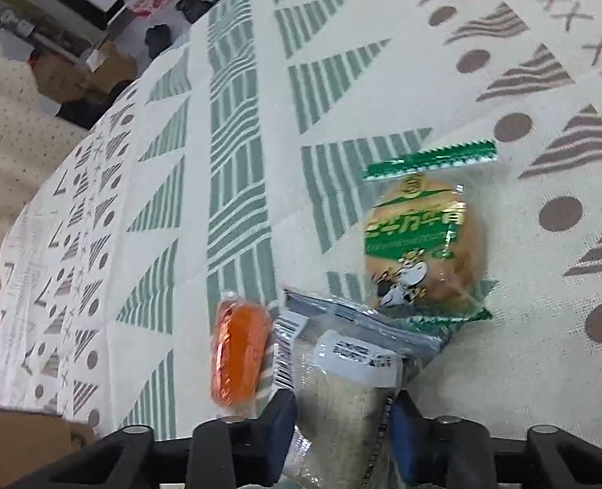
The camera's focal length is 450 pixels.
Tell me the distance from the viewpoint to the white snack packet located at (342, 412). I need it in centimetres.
11.9 centimetres
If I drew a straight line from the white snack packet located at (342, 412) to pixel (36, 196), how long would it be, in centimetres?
66.8 centimetres
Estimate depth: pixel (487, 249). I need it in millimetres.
162 millimetres
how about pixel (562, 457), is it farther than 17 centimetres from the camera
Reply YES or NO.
NO
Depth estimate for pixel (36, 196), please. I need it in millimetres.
616 millimetres
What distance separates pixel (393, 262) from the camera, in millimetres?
165 millimetres
